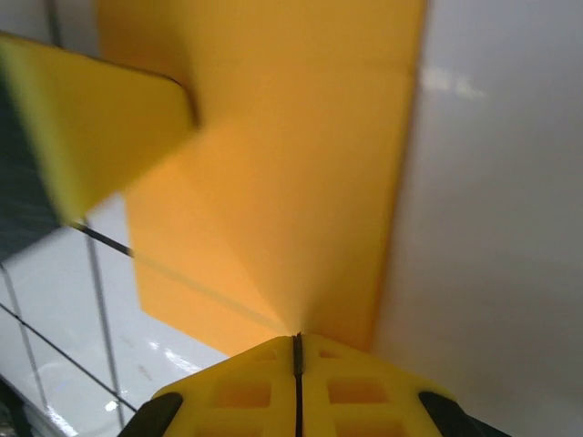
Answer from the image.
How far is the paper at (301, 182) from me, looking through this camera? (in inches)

3.4 inches, roughly.

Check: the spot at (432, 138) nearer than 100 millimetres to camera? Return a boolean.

True

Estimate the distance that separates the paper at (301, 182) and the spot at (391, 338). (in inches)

Approximately 1.8 inches.

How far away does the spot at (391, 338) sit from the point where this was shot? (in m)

I'd say 0.089 metres.

